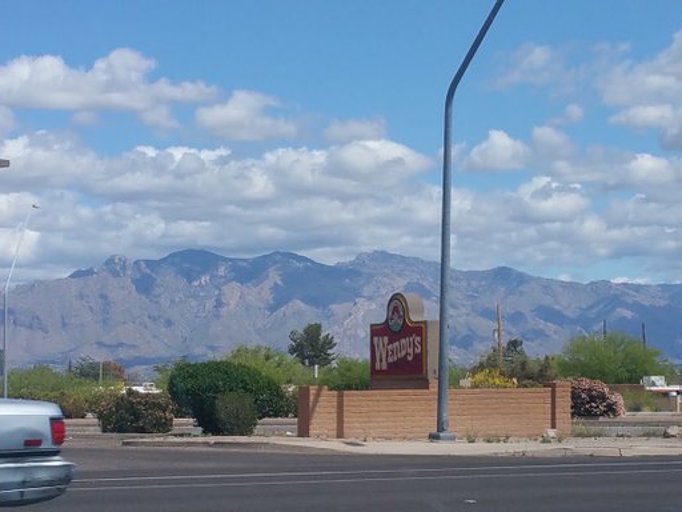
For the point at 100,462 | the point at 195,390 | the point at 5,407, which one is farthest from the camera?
the point at 195,390

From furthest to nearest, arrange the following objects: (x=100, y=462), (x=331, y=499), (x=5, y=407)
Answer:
(x=100, y=462), (x=331, y=499), (x=5, y=407)

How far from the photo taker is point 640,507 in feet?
59.0

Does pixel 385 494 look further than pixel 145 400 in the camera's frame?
No

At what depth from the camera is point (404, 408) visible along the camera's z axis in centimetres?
3280

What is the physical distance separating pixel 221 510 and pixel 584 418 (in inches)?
1307

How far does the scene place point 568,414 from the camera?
117 ft

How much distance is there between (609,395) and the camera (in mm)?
49819

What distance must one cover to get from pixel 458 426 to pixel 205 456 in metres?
8.50

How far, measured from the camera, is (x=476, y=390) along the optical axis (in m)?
34.4

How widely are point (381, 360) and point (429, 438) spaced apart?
20.0 ft

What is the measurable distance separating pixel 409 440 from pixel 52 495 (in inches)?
730

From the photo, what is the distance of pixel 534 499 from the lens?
1885 cm

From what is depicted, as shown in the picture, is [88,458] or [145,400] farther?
[145,400]

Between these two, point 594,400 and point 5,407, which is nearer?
point 5,407

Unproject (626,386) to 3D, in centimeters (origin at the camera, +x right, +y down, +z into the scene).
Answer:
(1262, 574, 6202)

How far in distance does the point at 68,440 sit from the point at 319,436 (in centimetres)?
568

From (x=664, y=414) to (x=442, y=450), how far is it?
2692cm

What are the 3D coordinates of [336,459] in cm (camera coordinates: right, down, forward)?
(-9, 392, 2703)

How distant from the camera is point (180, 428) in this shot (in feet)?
125

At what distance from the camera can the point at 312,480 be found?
70.9 ft

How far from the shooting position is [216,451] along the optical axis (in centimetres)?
2845

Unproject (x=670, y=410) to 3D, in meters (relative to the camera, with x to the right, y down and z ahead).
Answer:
(13.78, 6.43, 58.72)
